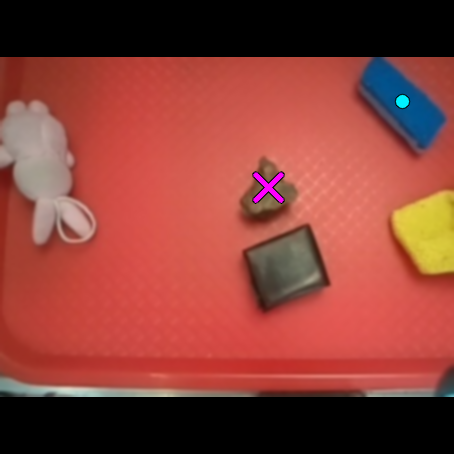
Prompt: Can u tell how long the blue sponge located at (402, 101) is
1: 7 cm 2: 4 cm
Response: 1: 7 cm

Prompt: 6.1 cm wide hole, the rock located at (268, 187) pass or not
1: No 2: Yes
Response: 2: Yes

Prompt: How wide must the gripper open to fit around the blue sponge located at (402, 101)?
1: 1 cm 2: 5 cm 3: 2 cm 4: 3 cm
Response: 4: 3 cm

